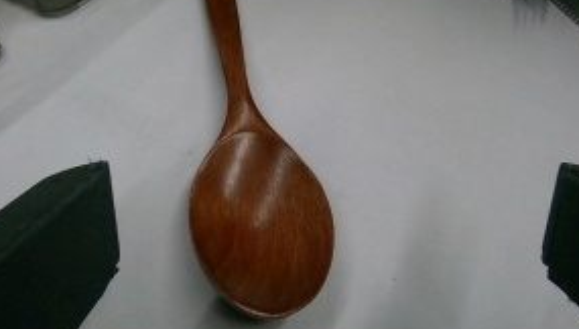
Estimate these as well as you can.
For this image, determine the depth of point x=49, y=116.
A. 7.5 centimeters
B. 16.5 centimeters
B. 16.5 centimeters
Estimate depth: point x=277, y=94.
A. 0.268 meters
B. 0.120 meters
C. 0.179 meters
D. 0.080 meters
C. 0.179 meters
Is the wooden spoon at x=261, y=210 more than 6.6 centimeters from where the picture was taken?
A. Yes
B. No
A. Yes
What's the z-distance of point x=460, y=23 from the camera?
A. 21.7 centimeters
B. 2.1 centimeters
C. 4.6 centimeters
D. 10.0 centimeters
A. 21.7 centimeters
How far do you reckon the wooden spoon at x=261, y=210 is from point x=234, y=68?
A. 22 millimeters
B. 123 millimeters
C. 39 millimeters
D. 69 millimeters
D. 69 millimeters
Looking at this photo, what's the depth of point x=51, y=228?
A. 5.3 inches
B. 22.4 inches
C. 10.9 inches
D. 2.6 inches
D. 2.6 inches
